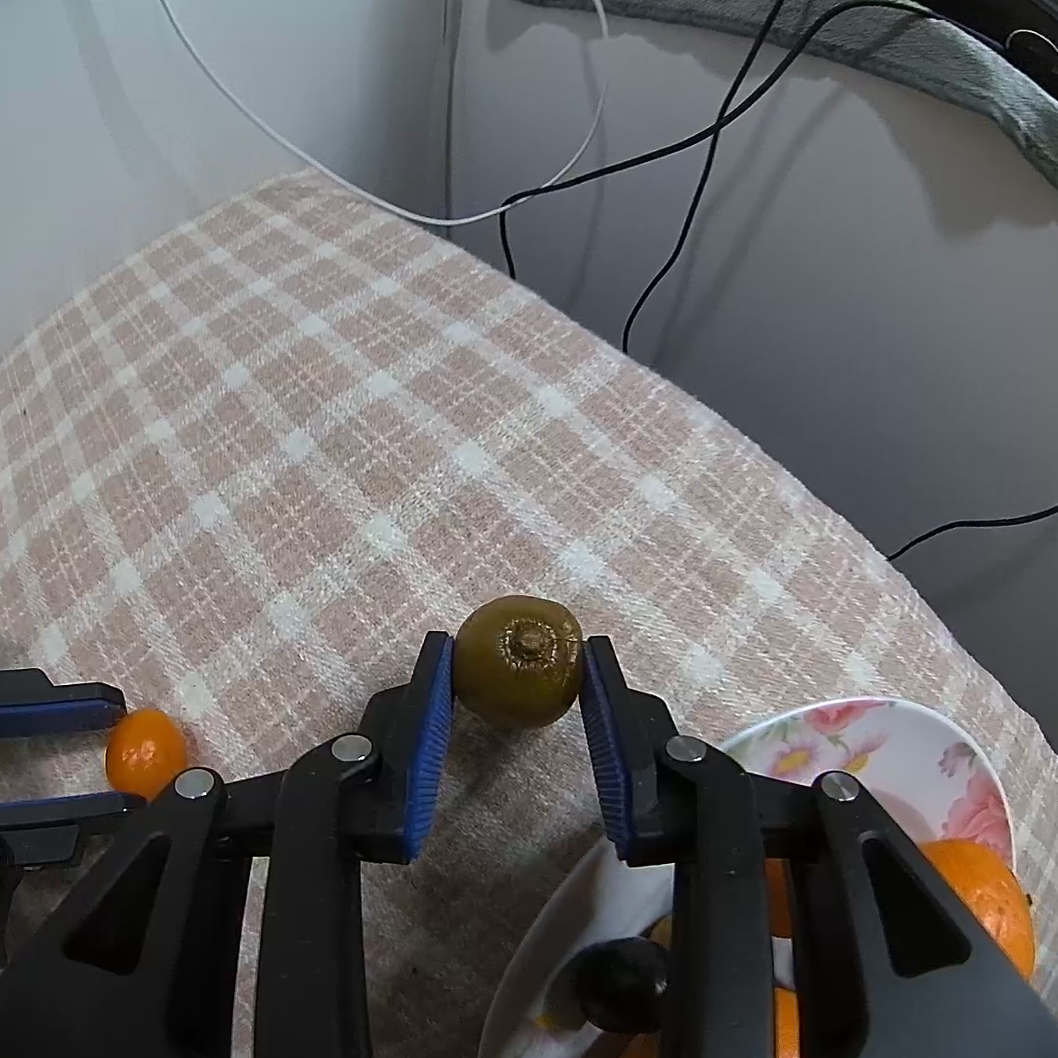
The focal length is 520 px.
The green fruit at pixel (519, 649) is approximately 2.8 centimeters in width.
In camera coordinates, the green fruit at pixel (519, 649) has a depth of 10.6 centimeters.
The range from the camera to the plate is 10.5 centimeters.
